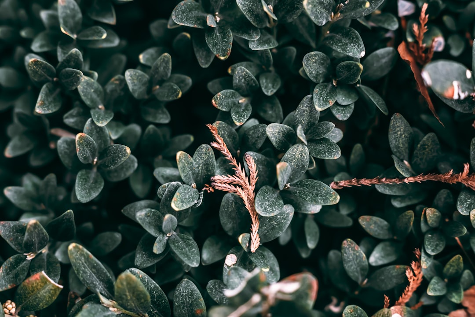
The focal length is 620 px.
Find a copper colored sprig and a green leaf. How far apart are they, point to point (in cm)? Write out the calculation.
Copper colored sprig: at (238, 183), depth ≈ 22.4 cm
Green leaf: at (313, 192), depth ≈ 22.5 cm
Difference across the image ≈ 2.7 cm
Depth difference = 22.5 - 22.4 = 0.1 cm
Total distance = sqrt(difference across the image^2 + depth difference^2) = sqrt(2.7^2 + 0.1^2) = 2.7 cm
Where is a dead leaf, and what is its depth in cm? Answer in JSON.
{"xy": [417, 75], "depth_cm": 24.7}
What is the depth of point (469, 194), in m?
0.231
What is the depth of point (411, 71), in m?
0.250
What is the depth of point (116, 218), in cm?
26.1
